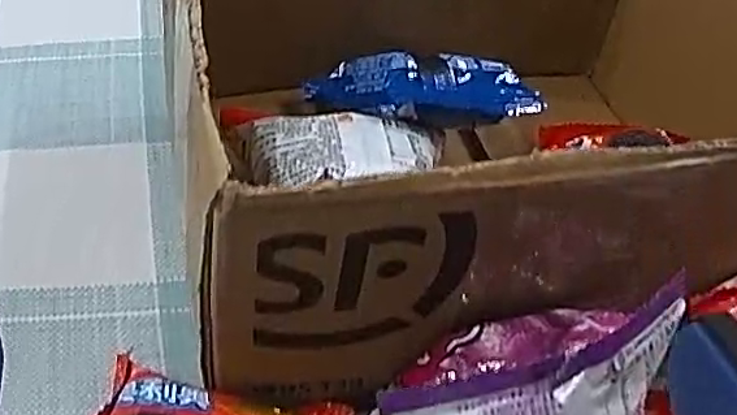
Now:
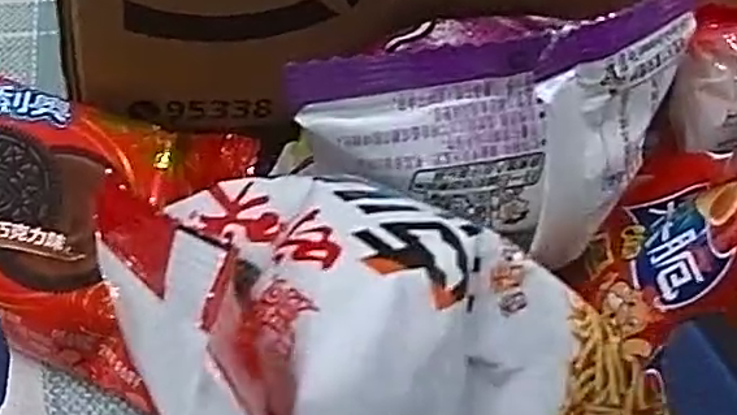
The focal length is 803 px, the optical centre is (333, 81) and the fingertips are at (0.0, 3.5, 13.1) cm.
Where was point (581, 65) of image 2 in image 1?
[589, 368]
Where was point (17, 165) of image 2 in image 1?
out of view
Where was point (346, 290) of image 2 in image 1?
out of view
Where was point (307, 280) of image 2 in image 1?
out of view
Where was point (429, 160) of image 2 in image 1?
out of view
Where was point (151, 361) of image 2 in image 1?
out of view
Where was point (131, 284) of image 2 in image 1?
out of view
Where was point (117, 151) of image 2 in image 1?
out of view
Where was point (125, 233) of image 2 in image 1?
out of view
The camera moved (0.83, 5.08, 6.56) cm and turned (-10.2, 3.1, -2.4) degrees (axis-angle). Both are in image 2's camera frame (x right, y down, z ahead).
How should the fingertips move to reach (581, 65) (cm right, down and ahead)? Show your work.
Match in image 1: (589, 368)
Lens distortion: too large to triangulate
Estimated depth ≈ 16.6 cm
Right of the camera ≈ 5.3 cm
Down from the camera ≈ -0.3 cm
Offset = (right, down, depth) - fingertips = (5.3, -0.3, 16.6) - (0.0, 3.5, 13.1) = (5.3, -3.8, 3.5) cm
Between the fingers? no
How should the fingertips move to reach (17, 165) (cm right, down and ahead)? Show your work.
Match in image 1: out of view, so can't triangulate
Estimated depth ≈ 18.7 cm
Right of the camera ≈ -7.8 cm
Down from the camera ≈ 2.1 cm
Offset = (right, down, depth) - fingertips = (-7.8, 2.1, 18.7) - (0.0, 3.5, 13.1) = (-7.8, -1.4, 5.6) cm
Between the fingers? no
